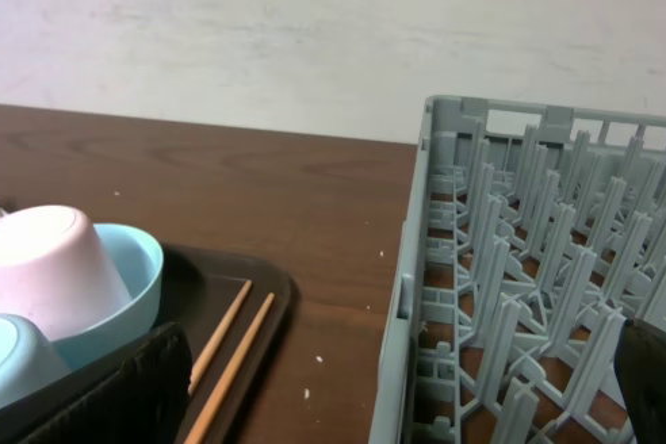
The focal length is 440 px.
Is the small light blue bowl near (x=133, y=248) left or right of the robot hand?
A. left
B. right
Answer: A.
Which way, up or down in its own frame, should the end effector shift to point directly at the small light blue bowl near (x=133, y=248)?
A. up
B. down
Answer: B.
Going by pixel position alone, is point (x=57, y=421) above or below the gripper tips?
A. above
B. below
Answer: B.
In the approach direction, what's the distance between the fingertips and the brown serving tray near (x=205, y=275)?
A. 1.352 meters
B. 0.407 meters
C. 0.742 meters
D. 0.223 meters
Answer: D.
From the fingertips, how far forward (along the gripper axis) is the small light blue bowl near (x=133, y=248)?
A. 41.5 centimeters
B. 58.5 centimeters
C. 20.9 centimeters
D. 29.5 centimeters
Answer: C.
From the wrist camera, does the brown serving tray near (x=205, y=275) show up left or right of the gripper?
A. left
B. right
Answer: A.
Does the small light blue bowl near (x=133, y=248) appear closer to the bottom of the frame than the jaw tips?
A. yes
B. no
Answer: B.
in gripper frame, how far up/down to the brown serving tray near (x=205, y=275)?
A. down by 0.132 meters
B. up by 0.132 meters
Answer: A.
